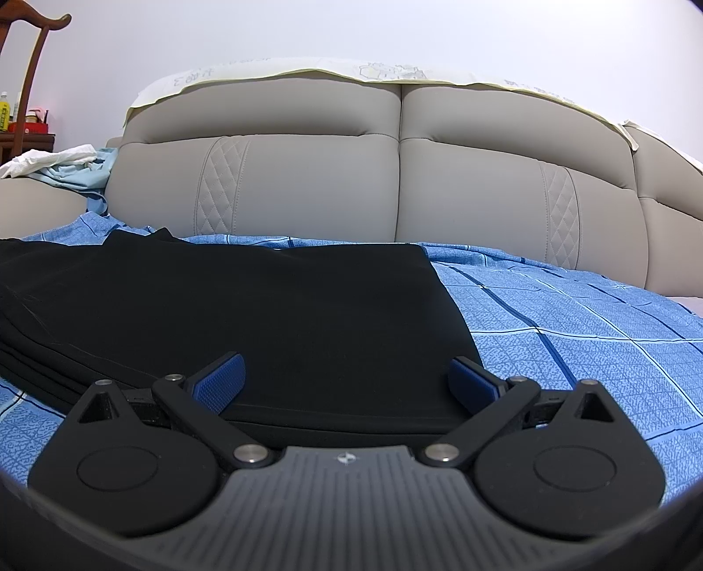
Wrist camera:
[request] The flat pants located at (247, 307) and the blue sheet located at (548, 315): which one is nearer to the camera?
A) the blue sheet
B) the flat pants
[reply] B
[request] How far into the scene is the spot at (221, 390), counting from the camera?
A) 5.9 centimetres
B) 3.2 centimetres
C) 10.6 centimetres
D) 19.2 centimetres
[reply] C
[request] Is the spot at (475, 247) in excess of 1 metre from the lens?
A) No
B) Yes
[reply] A
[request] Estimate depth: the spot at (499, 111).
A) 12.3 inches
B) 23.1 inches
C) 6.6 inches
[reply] B
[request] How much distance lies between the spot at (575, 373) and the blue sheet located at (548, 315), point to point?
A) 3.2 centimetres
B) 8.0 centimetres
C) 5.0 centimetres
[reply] B
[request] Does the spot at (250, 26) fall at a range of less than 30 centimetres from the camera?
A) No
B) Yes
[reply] A
